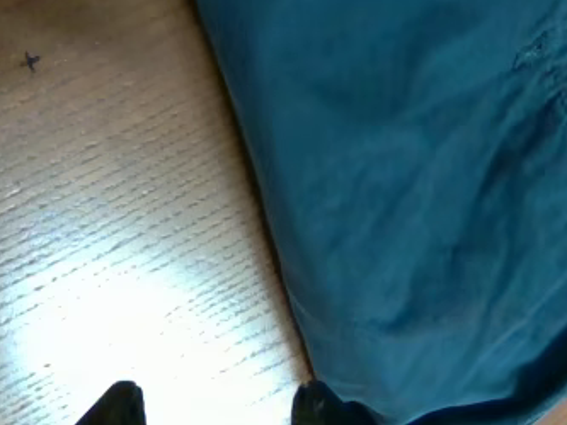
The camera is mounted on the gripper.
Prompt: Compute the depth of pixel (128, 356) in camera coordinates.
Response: Depth: 19.7 centimeters.

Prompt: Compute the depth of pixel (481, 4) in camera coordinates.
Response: Depth: 18.5 centimeters.

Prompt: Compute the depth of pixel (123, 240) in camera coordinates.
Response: Depth: 18.4 centimeters.

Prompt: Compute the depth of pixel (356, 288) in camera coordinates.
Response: Depth: 17.6 centimeters.

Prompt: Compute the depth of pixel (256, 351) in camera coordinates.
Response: Depth: 22.2 centimeters.

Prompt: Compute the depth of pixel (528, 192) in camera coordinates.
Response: Depth: 20.9 centimeters.

